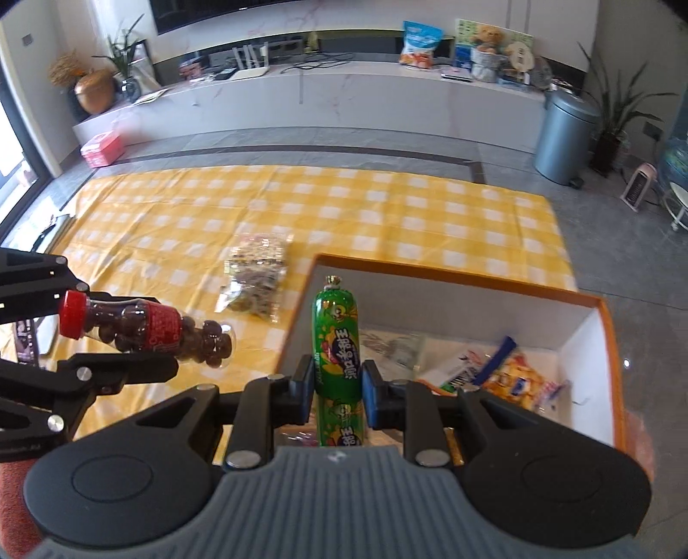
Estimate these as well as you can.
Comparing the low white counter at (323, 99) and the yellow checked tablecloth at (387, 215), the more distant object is the low white counter.
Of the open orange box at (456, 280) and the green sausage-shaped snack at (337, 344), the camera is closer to the green sausage-shaped snack.
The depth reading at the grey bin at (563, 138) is 1006 millimetres.
